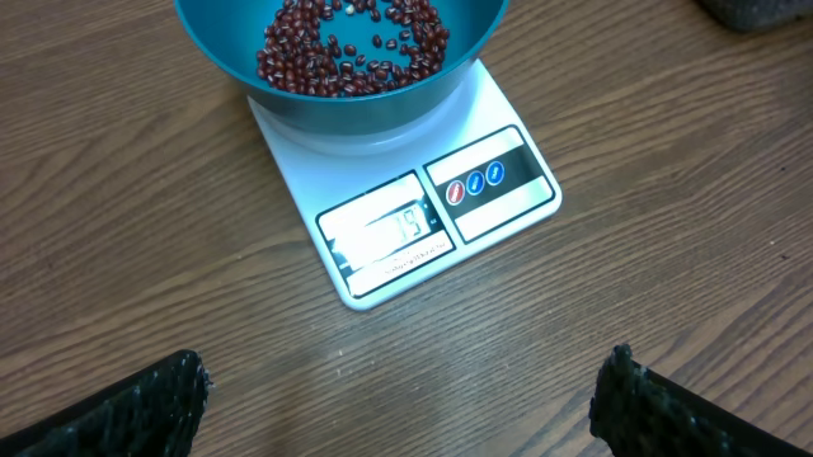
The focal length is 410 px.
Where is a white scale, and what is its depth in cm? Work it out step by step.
Pixel: (413, 194)
Opposite edges: (299, 209), (509, 104)
Size in the image = √((509 − 299)² + (209 − 104)²) = 235 px
Real size ≈ 15.0 cm
Depth = focal length × real size / size in the image = 410 × 15.0 / 235 = 26.2 cm
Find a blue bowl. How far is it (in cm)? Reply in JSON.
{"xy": [224, 23], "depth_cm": 22.2}
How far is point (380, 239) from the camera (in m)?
0.244
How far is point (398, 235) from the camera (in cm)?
24.5
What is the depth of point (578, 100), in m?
0.298
